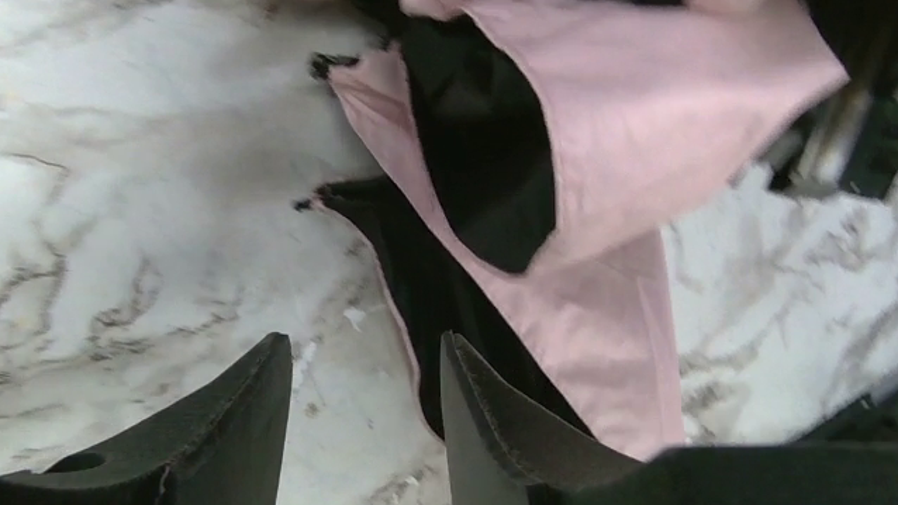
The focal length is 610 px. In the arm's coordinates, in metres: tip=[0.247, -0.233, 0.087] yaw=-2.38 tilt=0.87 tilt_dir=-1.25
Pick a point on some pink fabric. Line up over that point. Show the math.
Pink fabric: at (663, 107)
Where the gripper would land: (275, 301)
Gap right in the image ~ 0.048 m
Gap up in the image ~ 0.054 m
Image right, in the arm's axes = (cos(yaw), sin(yaw)) = (cos(-2.38), sin(-2.38)) = (-0.724, -0.690)
Image up, in the arm's axes = (-sin(yaw), cos(yaw)) = (0.690, -0.724)
Move = gap right * image right + gap up * image up = 0.048 * (-0.724, -0.690) + 0.054 * (0.690, -0.724) = (0.003, -0.072) m
Target = tip + move = (0.247, -0.233) + (0.003, -0.072) = (0.250, -0.305) m
Distance to move = sqrt(0.003**2 + (-0.072)**2) = 0.072 m
Lined up before moving (within 0.02 m)? 0.072 >= 0.02, so no
